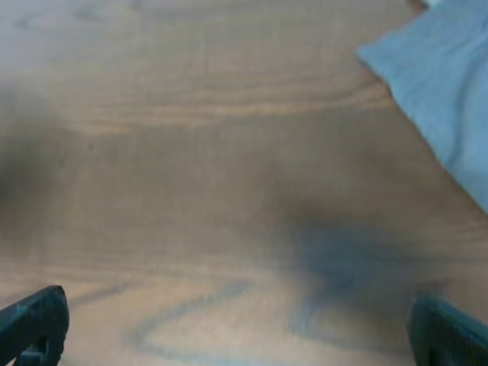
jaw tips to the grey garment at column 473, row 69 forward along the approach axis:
0.30 m
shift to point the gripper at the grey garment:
right: 0.23 m / up: 0.04 m
